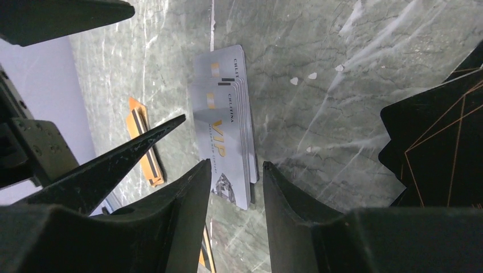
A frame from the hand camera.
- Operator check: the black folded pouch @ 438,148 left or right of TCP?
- Right.
